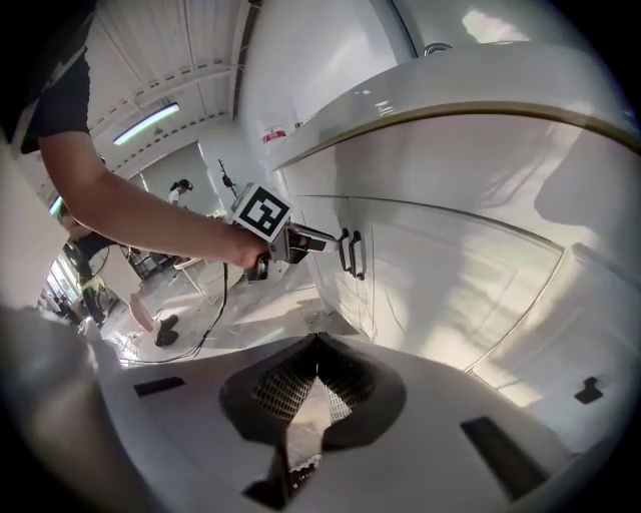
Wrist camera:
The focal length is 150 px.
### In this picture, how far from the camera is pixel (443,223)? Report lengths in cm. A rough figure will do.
14 centimeters from the camera.

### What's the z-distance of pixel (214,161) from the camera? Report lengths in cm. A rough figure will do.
Close to 292 centimeters.

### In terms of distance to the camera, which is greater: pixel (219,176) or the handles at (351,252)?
Pixel (219,176) is further.

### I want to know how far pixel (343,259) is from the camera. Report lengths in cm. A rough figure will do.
Close to 36 centimeters.

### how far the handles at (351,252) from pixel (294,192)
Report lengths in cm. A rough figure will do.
approx 28 centimeters

